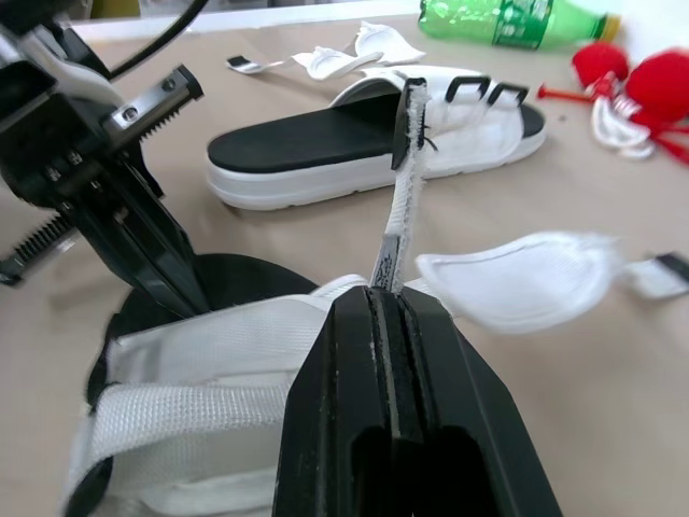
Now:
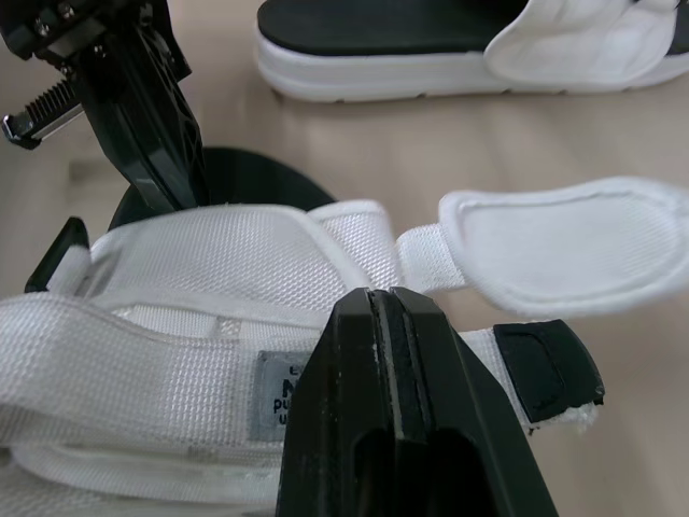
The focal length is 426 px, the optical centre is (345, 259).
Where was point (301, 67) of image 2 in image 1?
[255, 183]
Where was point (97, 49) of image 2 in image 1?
[95, 185]
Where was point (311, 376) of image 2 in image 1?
on the gripper
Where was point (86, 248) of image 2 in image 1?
[119, 340]
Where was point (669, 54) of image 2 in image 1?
[524, 136]
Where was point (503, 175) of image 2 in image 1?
[436, 240]
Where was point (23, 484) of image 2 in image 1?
out of view
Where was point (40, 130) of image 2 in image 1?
[30, 268]
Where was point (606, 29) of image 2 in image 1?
[478, 125]
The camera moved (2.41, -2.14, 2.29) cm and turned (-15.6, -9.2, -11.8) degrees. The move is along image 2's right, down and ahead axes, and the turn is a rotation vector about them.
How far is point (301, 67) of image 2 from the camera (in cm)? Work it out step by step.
Same point in image 1: (255, 183)
Lens distortion: small
Corrected for the turn = (255, 183) rotated by (15.6, 9.2, 11.8) degrees = (351, 46)
Shift in x = 351 − 301 = 50 px
Pixels from centre = 351 − 345 = 6 px
Depth = (focal length × move right − pixels from centre × move ahead) ÷ shift = (426 × 2.41 − 6 × 2.29) ÷ 50 = (1026.66 − 13.74) ÷ 50 = 1012.92 ÷ 50 = 20.3 cm
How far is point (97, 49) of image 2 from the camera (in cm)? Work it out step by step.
Same point in image 1: (95, 185)
Lens distortion: small
Corrected for the turn = (95, 185) rotated by (15.6, 9.2, 11.8) degrees = (192, 22)
Shift in x = 192 − 97 = 95 px
Pixels from centre = 192 − 345 = -153 px
Depth = (focal length × move right − pixels from centre × move ahead) ÷ shift = (426 × 2.41 − (-153) × 2.29) ÷ 95 = (1026.66 − (-350.37)) ÷ 95 = 1377.03 ÷ 95 = 14.5 cm
